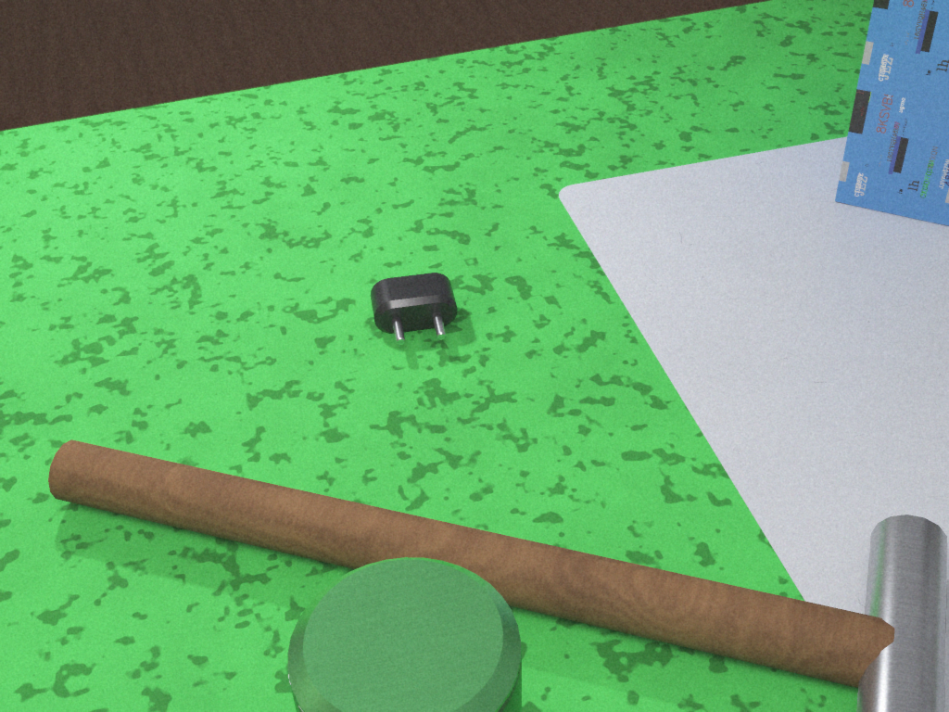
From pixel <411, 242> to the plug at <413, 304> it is 3.1 inches.
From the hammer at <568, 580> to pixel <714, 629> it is 2.1 inches.
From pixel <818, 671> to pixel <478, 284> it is 10.5 inches.
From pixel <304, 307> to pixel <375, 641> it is 13.1 inches.
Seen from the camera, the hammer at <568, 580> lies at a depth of 16.3 inches.
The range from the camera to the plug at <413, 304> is 21.7 inches.
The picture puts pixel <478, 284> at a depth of 23.2 inches.
